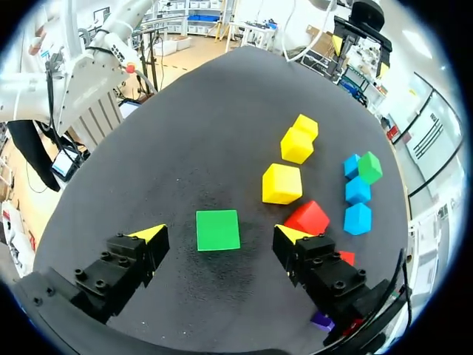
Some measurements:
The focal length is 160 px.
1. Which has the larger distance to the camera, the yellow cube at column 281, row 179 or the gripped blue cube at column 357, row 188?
The gripped blue cube is further away.
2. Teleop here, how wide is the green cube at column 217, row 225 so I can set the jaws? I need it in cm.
That'd be about 2.9cm.
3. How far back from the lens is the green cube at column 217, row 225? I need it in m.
The depth is 0.105m.
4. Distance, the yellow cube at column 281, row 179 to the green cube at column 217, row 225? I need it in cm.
Straight line: 7.0cm.
